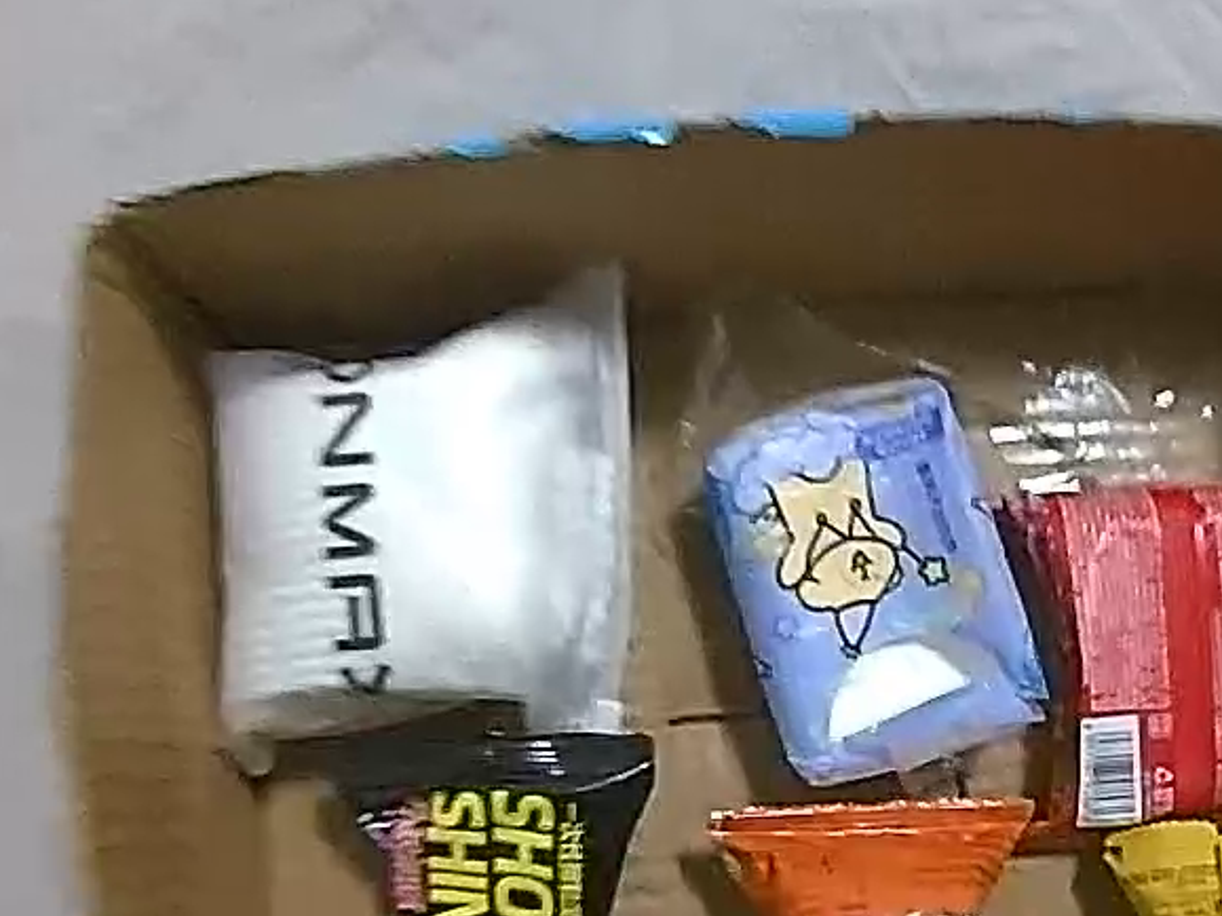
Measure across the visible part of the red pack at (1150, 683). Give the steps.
True size ≈ 9.6 cm
Opposite edges: (1133, 484), (1162, 822)
Size in pixels = sqrt((1162 - 1133)^2 + (822 - 484)^2) = 339 px
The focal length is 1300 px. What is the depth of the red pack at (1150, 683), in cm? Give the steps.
Depth = focal length * true size / size in pixels = 1300 * 9.6 / 339 = 36.8 cm
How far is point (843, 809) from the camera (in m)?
0.345
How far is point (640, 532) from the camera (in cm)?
36.9
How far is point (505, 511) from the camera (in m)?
0.316
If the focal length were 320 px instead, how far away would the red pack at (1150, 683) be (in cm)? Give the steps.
Depth = focal length * true size / size in pixels = 320 * 9.6 / 339 = 9.1 cm
